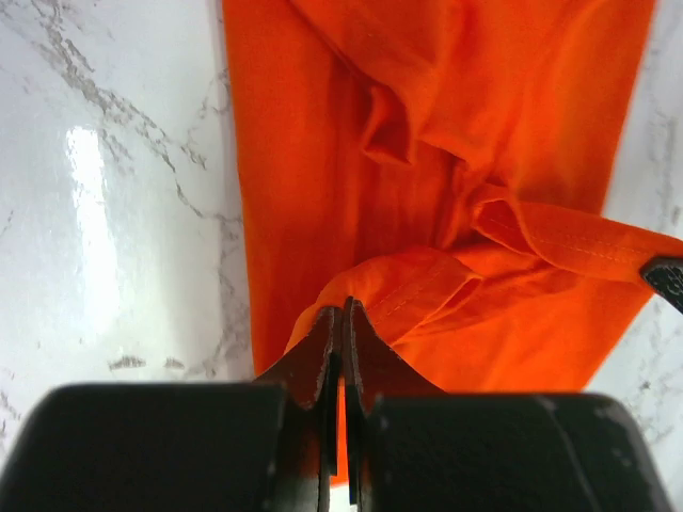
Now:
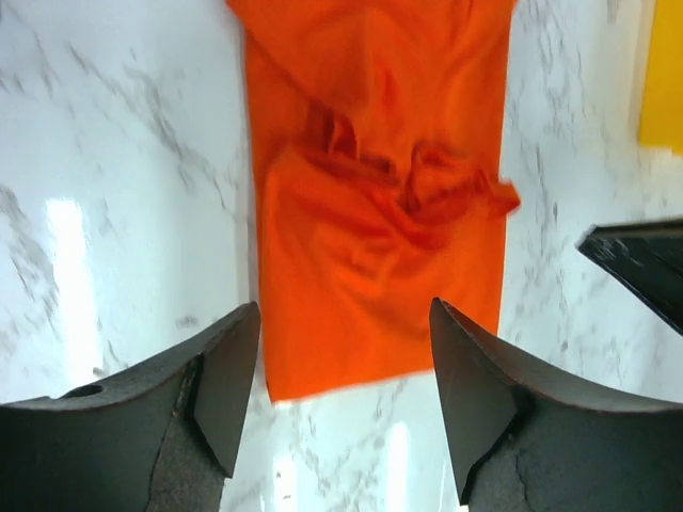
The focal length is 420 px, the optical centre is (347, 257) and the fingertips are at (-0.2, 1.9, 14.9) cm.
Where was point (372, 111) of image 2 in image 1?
[440, 74]
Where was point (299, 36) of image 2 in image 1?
out of view
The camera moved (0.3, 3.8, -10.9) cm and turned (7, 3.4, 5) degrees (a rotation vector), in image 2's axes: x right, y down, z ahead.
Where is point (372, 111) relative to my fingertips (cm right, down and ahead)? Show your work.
Same point in image 1: (440, 74)
Lens distortion: small
With the camera's turn undone = (440, 74) rotated by (-7, -3.4, -5) degrees = (397, 128)
Disparity in x = 397 - 372 = 25 px
Pixels from centre = 397 - 347 = 50 px
Depth = (focal length × move right - pixels from centre × move ahead) / disparity = (420 × 0.3 - 50 × (-10.9)) / 25 = (126 - (-545)) / 25 = 671 / 25 = 26.8 cm
Right of the camera = (x - centre x) × depth / focal length = (372 - 347) × 26.8 / 420 = 1.6 cm
Down from the camera = (y - centre y) × depth / focal length = (111 - 257) × 26.8 / 420 = -9.3 cm
From the fingertips = (right, down, depth) - fingertips = (1.6, -9.3, 26.8) - (-0.2, 1.9, 14.9) = (1.8, -11.2, 11.9) cm
Between the fingers? no
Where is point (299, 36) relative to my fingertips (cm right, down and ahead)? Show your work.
Same point in image 1: out of view, so can't triangulate
Depth by eye ≈ 26.2 cm
Right of the camera = (x - centre x) × depth / focal length = (299 - 347) × 26.2 / 420 = -3.0 cm
Down from the camera = (y - centre y) × depth / focal length = (36 - 257) × 26.2 / 420 = -13.8 cm
From the fingertips = (right, down, depth) - fingertips = (-3.0, -13.8, 26.2) - (-0.2, 1.9, 14.9) = (-2.8, -15.7, 11.3) cm
Between the fingers? no
